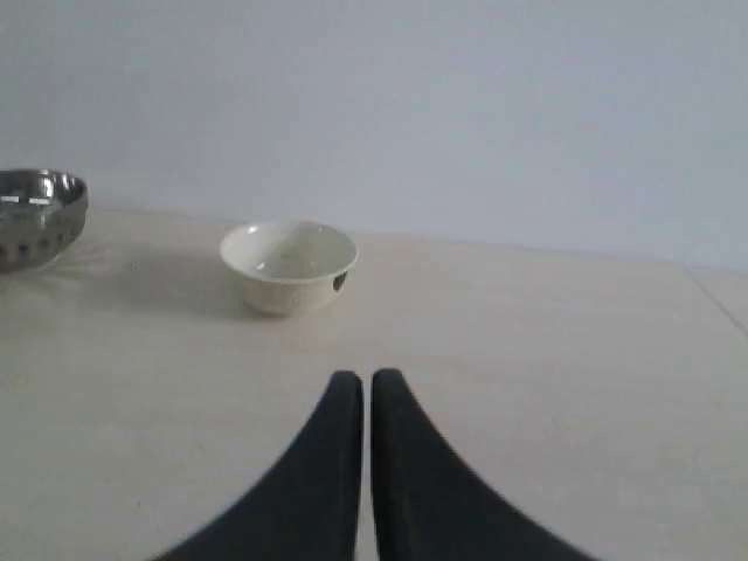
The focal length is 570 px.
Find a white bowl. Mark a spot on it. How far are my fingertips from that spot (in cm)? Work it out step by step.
Where the fingertips would meet: at (369, 409), depth: about 12.0 cm
White bowl: at (289, 265), depth: about 58.3 cm
Forward = object depth - fingertip depth = 58.3 - 12.0 = 46.3 cm
Right of the fingertips: about -8.4 cm
Down from the fingertips: about -2.2 cm
Total distance = sqrt(forward^2 + right^2 + down^2) = sqrt(46.3^2 + (-8.4)^2 + (-2.2)^2) = 47.1 cm
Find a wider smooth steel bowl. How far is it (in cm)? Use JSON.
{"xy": [42, 201], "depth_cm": 61.2}
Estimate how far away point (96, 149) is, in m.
0.664
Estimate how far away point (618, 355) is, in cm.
51.3
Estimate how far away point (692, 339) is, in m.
0.549
